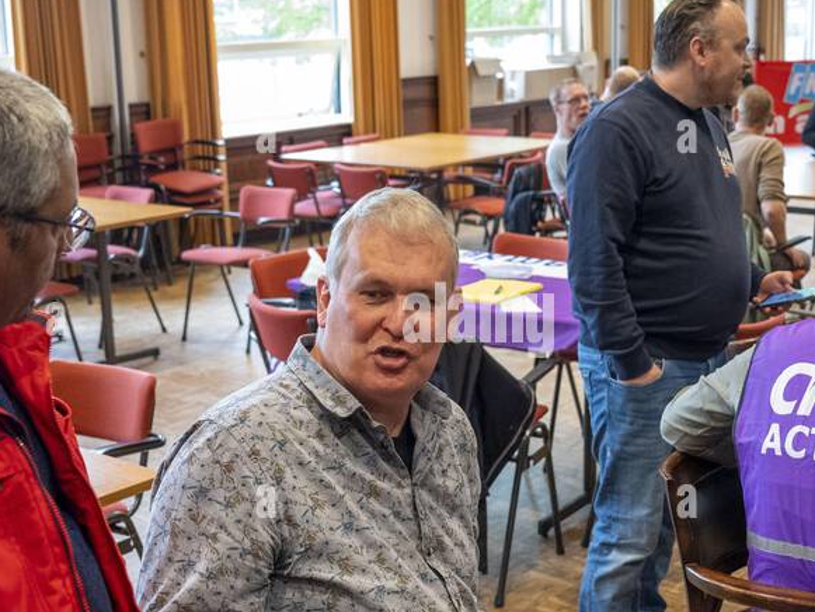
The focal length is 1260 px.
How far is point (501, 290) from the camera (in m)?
4.273
